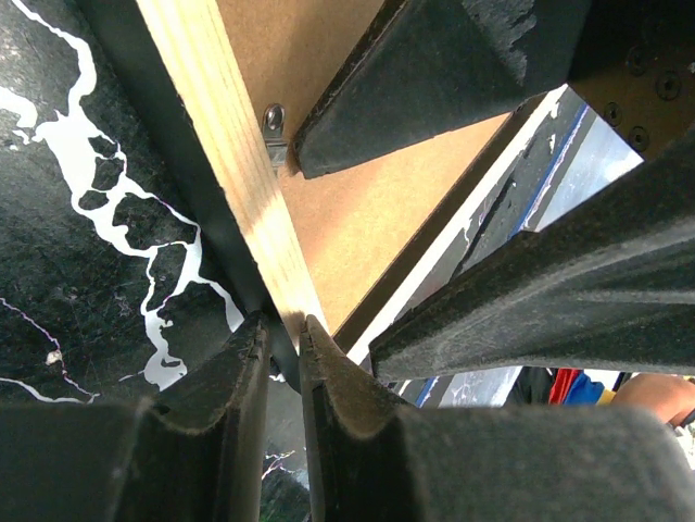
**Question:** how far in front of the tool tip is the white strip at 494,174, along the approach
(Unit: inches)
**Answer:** 4.2 in.

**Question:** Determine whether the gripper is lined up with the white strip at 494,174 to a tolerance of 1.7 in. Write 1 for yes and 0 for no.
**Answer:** 0

